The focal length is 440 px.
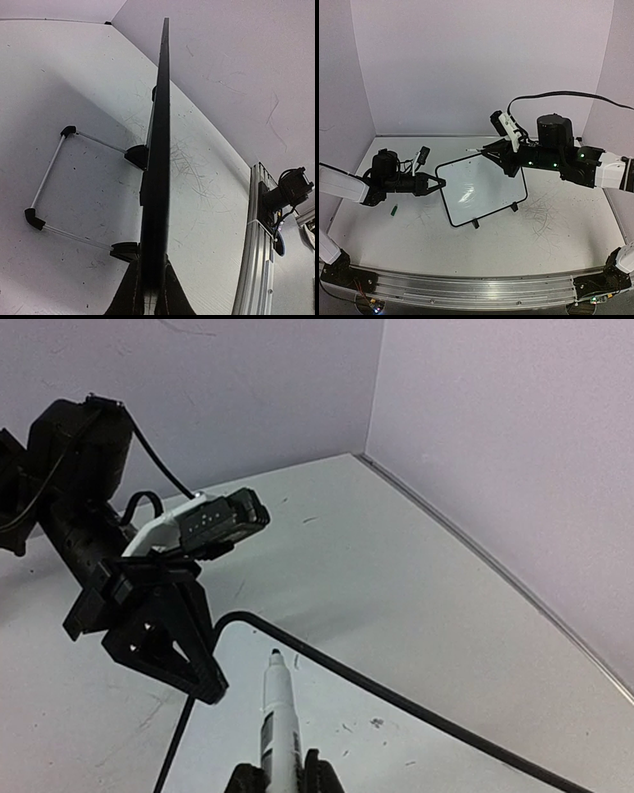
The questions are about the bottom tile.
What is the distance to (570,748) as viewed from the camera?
411 millimetres

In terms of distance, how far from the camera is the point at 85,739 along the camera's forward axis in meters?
0.365

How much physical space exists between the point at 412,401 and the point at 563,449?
303 mm

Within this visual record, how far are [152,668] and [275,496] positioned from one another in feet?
1.585

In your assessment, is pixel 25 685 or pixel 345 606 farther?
pixel 345 606

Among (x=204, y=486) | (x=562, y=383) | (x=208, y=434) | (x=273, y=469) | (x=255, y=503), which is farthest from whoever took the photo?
(x=273, y=469)

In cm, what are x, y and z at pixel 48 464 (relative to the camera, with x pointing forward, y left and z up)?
(25.2, 17.8, 6.3)

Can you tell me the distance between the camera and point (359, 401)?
2.654 ft

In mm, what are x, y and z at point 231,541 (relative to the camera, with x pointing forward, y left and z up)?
(273, 54, 9)

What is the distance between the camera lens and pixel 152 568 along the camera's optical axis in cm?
26.5

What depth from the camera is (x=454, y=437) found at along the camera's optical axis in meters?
0.680

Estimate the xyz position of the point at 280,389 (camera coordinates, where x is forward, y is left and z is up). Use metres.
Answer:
(0.702, 0.057, 0.279)

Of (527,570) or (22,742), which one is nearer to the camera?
(22,742)

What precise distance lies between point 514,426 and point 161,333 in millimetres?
513

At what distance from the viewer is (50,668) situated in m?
0.418

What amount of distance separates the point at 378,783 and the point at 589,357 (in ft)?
1.709

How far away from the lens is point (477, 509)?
68.2 cm

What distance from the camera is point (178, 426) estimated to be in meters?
0.640

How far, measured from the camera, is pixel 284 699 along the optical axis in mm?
109

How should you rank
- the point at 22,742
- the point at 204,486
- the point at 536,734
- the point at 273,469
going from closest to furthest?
the point at 22,742 < the point at 536,734 < the point at 204,486 < the point at 273,469

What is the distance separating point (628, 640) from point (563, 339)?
400 millimetres

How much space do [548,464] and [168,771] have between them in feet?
1.878

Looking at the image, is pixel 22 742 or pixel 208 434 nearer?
pixel 22 742
